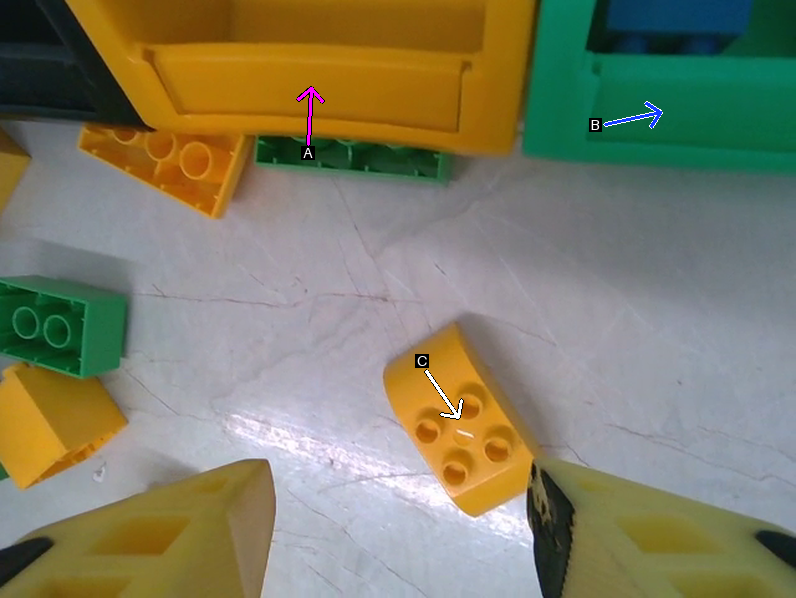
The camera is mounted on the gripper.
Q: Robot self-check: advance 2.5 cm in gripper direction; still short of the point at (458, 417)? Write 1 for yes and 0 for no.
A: 1
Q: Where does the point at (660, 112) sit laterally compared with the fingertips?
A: 6.3 cm to the right
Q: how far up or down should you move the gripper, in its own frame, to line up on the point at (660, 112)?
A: 6.1 cm up
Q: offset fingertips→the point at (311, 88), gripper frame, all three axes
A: 2.5 cm to the left / 6.6 cm up / 8.1 cm forward
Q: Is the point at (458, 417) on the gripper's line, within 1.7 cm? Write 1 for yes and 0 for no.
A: 0
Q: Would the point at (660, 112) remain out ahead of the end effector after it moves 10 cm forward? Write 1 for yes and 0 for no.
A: 0
